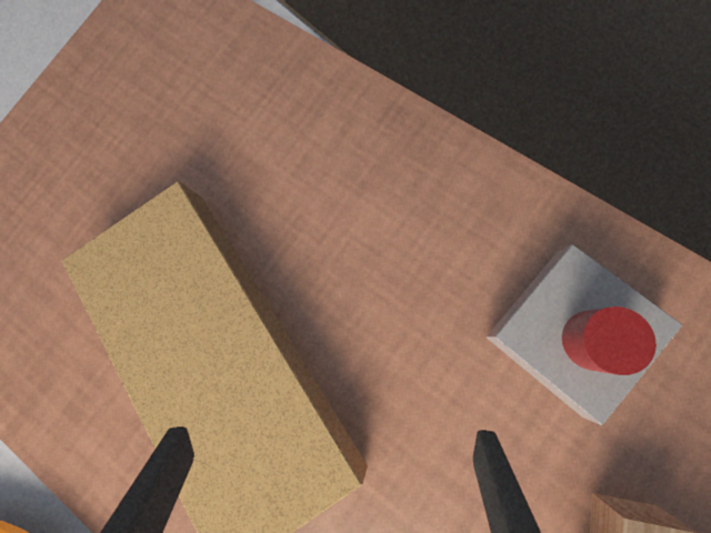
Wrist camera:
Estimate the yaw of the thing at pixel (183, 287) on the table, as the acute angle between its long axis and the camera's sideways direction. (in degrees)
Approx. 56 deg
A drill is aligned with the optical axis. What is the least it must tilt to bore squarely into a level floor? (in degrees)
Approx. 12 deg
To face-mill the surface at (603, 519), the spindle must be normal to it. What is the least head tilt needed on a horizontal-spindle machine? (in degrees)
Approx. 0 deg
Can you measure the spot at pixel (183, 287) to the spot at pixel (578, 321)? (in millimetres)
Approx. 203 millimetres
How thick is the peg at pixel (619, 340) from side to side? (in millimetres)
Approx. 30 millimetres
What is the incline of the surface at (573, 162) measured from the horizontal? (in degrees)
Approx. 90 deg
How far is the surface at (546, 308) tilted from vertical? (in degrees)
Approx. 90 deg
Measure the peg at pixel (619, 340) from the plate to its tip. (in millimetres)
Approx. 25 millimetres
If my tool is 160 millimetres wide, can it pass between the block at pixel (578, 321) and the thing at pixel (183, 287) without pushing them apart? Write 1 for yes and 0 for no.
0
